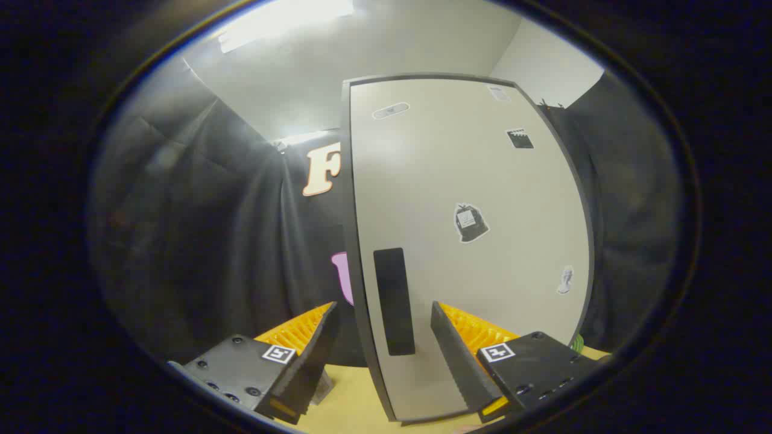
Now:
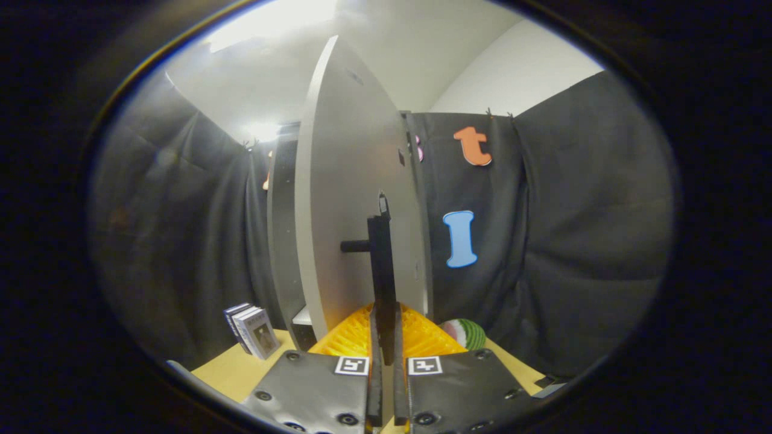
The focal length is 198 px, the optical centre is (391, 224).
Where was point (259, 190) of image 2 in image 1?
[297, 195]
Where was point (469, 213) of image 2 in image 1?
hidden
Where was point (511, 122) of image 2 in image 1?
[566, 113]
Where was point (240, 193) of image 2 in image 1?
[274, 198]
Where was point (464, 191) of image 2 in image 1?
hidden
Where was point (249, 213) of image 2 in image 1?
[289, 222]
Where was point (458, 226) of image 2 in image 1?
hidden
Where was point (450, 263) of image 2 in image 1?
hidden
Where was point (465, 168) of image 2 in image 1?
hidden
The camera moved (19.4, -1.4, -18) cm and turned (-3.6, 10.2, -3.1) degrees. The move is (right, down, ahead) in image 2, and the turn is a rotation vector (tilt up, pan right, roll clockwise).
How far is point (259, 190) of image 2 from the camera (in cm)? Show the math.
In image 1: (297, 195)
Lens distortion: too large to triangulate
Depth by eye ~ 94.4 cm
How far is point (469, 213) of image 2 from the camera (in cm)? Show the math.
In image 1: hidden, so can't triangulate
Depth by eye ~ 89.5 cm
